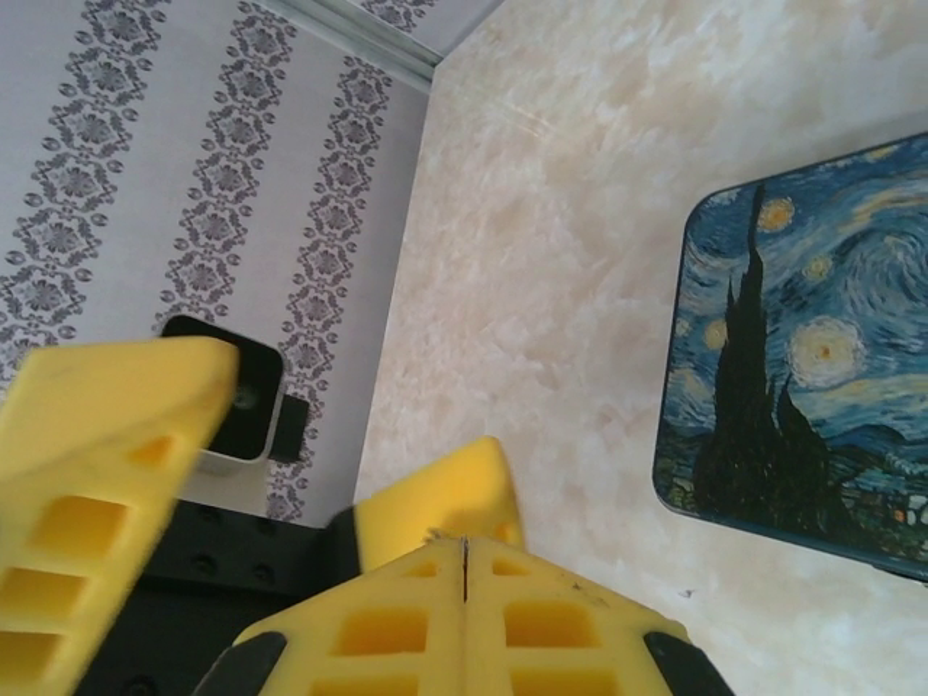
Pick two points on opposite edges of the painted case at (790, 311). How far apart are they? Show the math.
True span ≈ 12.7 cm
Edges: (790, 171), (790, 540)
Span in the image = 540 - 171 = 369 px
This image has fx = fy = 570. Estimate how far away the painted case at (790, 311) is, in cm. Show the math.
Distance from the camera = focal length * true span / span in the image = 570 * 12.7 / 369 = 19.6 cm
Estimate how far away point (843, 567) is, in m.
0.227
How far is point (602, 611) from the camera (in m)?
0.068
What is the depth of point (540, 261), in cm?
44.7
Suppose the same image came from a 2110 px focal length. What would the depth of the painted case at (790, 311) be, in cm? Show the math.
Distance from the camera = focal length * true span / span in the image = 2110 * 12.7 / 369 = 72.6 cm
